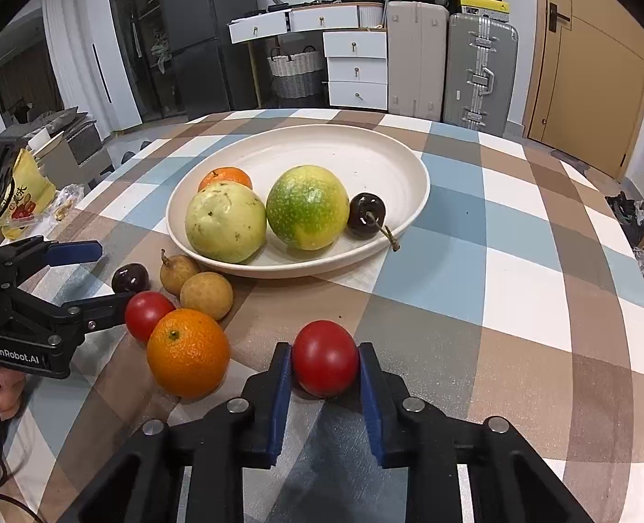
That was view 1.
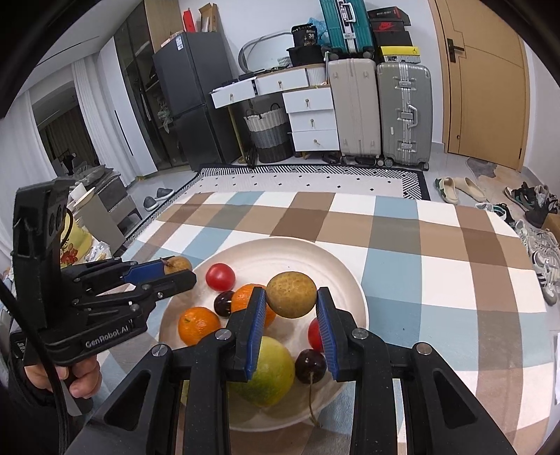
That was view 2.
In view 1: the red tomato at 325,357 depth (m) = 0.108
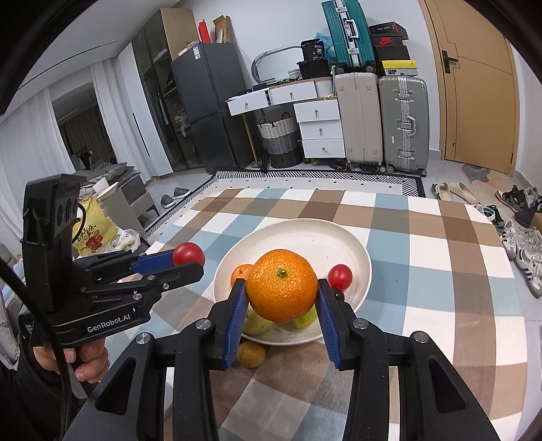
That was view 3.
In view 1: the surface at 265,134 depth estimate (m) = 0.300
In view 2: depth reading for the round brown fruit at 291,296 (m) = 0.116
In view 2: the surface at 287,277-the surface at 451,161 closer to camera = surface at 287,277
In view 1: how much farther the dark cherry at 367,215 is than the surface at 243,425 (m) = 0.121
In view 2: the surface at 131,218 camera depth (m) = 1.855
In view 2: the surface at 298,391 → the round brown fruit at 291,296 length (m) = 0.107
